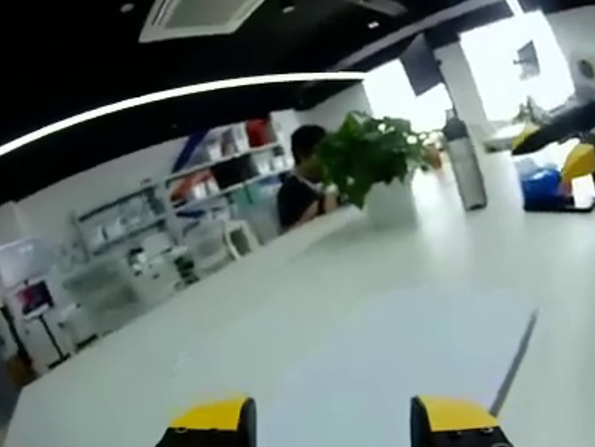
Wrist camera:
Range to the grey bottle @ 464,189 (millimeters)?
Its depth is about 752 millimeters.
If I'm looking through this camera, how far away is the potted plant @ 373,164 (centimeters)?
Roughly 82.3 centimeters from the viewpoint.
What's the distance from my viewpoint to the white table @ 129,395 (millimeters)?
The white table @ 129,395 sits about 453 millimeters away.
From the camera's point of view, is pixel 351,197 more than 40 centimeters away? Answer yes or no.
Yes
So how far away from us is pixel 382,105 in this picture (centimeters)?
It's 584.4 centimeters away.
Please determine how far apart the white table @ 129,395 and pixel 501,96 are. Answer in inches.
About 219.5 inches, straight-line.
